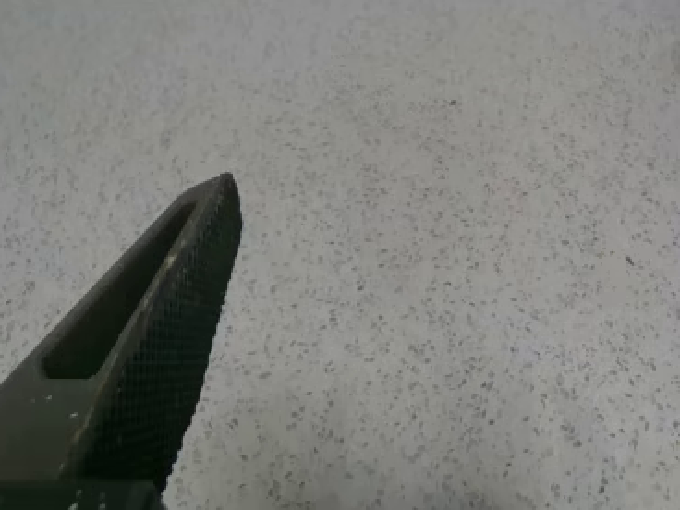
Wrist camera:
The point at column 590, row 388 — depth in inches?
Somewhere near 10.9 inches.
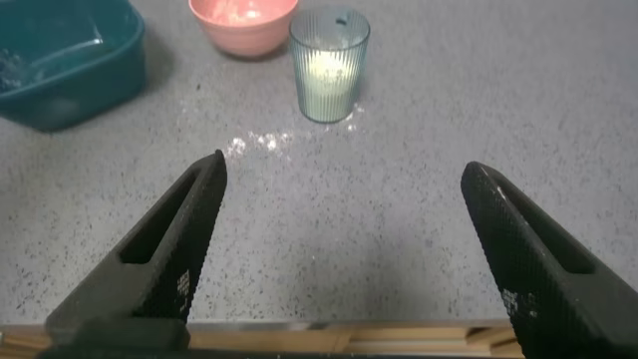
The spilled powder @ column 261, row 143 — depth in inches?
Somewhere near 15.3 inches.
